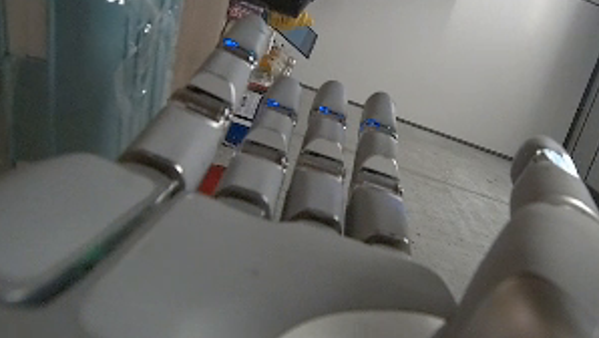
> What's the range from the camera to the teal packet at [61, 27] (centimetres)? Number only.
15.9
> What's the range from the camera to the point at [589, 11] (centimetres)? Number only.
186.6
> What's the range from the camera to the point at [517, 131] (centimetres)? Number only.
211.4
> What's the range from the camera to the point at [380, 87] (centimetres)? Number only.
211.6
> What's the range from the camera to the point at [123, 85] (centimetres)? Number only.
18.1
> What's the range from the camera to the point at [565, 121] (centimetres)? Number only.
206.6
